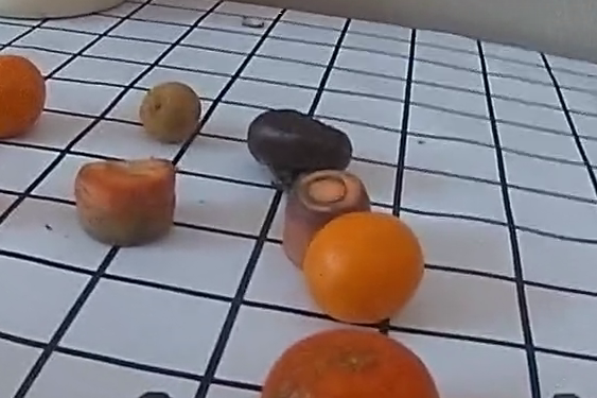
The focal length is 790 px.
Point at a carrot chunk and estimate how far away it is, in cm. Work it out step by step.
Position in the image: (126, 202)
Opposite edges: (74, 202), (175, 202)
Span in pixels = 175 - 74 = 101 px
Real span: about 3.6 cm
Depth = focal length * real span / span in pixels = 790 * 3.6 / 101 = 28.2 cm
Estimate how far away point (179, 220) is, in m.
0.29
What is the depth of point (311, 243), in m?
0.25
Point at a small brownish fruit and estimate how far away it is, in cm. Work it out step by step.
Position in the image: (169, 113)
Opposite edges: (170, 81), (170, 145)
Span in pixels = 145 - 81 = 64 px
Real span: about 2.9 cm
Depth = focal length * real span / span in pixels = 790 * 2.9 / 64 = 35.8 cm
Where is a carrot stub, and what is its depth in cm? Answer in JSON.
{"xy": [325, 210], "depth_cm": 26.4}
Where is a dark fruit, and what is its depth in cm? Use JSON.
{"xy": [295, 142], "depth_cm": 31.5}
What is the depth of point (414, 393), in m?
0.18
